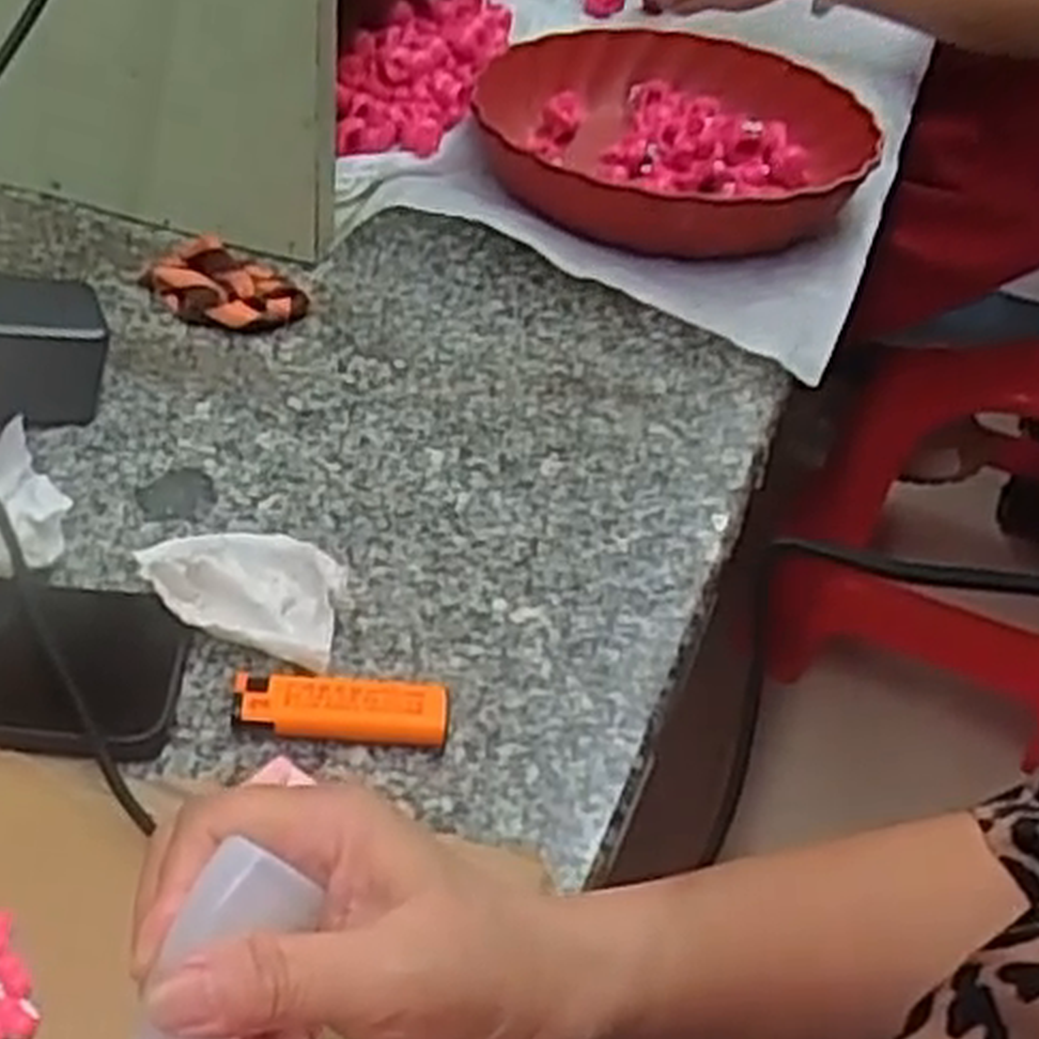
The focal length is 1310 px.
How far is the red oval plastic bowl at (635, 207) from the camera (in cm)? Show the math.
Endpoints: (476, 84), (877, 164)
Actual size ≈ 26.4 cm
Apparent size = √((877 − 476)² + (164 − 84)²) = 409 px
Distance from the camera = focal length × actual size / apparent size = 1310 × 26.4 / 409 = 84.6 cm
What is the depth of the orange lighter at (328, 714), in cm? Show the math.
Endpoints: (233, 702), (449, 717)
Actual size ≈ 8.2 cm
Apparent size = √((449 − 233)² + (717 − 702)²) = 217 px
Distance from the camera = focal length × actual size / apparent size = 1310 × 8.2 / 217 = 49.5 cm
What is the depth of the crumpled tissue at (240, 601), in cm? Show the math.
Endpoints: (135, 552), (336, 620)
Actual size ≈ 8.7 cm
Apparent size = √((336 − 135)² + (620 − 552)²) = 212 px
Distance from the camera = focal length × actual size / apparent size = 1310 × 8.7 / 212 = 53.8 cm
